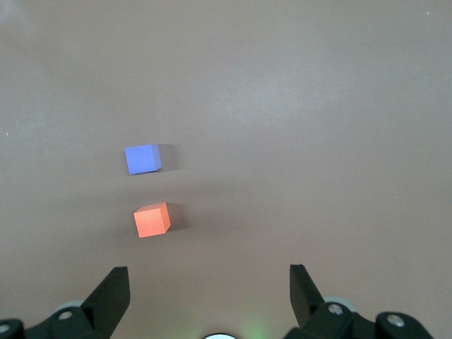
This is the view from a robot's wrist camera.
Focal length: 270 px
The breadth of the orange block at pixel [152, 222] is about 75mm.
